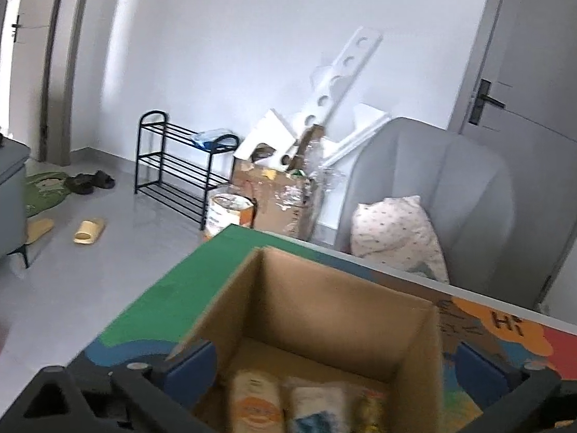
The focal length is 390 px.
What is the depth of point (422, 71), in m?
1.74
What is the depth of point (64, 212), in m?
1.76
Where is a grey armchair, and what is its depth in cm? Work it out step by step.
Location: (460, 180)
Opposite edges: (349, 176), (512, 226)
Size in the image = sqrt((512 - 349)**2 + (226 - 176)**2) = 170 px
Physical size ~ 46.5 cm
Depth = focal length * physical size / size in the image = 390 * 46.5 / 170 = 106.7 cm
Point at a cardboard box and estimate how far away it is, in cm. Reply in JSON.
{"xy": [287, 313], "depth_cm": 34.0}
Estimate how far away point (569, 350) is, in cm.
49.6
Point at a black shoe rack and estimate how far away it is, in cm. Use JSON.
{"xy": [172, 182], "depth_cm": 228.2}
